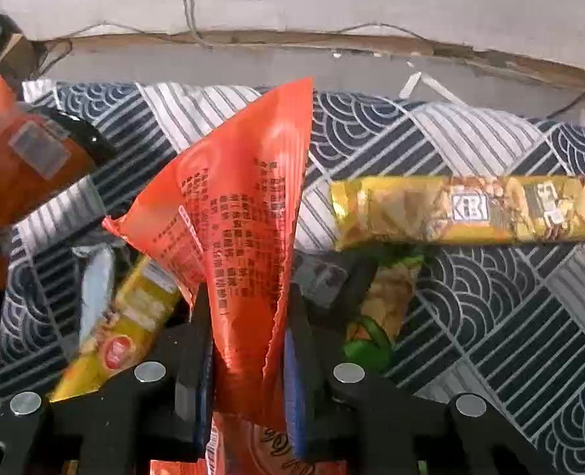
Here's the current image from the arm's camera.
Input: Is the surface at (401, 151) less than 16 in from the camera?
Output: yes
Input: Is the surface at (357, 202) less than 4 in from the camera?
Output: no
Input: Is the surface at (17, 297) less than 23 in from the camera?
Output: yes
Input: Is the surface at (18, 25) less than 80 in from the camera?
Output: yes
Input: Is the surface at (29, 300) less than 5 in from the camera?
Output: no
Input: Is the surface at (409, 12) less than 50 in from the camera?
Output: yes
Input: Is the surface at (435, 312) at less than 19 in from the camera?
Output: yes
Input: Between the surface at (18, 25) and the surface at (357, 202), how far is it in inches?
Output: 46.2
